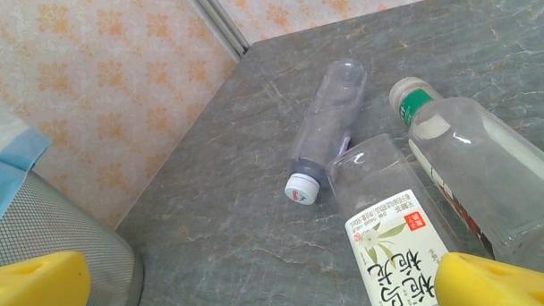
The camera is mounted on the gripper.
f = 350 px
- Suppose the picture is rotated 270 degrees clockwise. Is the white-label bottle at (392, 261) then in the bottom or top half?
- Top
- If this image were displayed mirrored, would the white-label bottle at (392, 261) show up on the left or right half?
- Left
